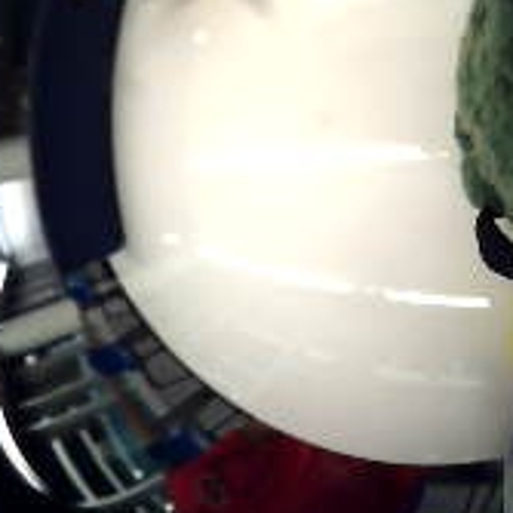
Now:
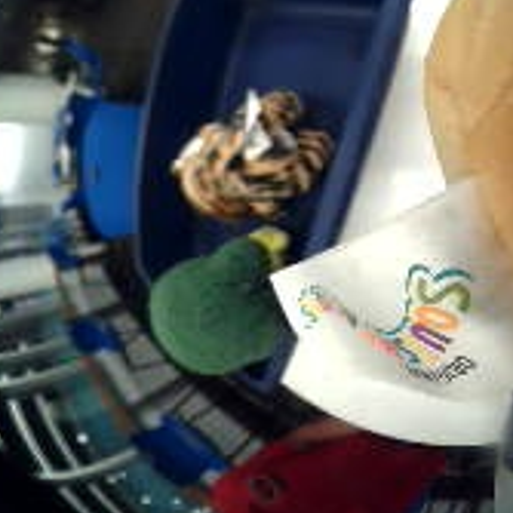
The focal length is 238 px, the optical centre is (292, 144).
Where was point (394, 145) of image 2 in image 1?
[124, 44]
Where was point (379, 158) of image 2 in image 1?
[120, 60]
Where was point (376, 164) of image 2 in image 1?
[119, 66]
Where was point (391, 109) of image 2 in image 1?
[124, 18]
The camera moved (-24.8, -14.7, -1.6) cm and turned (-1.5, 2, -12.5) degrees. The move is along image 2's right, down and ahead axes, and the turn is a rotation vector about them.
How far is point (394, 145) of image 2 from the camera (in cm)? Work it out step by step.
In image 1: (124, 44)
Lens distortion: too large to triangulate
Depth ~ 21.0 cm
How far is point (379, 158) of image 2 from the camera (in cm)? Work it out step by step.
In image 1: (120, 60)
Lens distortion: too large to triangulate
Depth ~ 21.7 cm
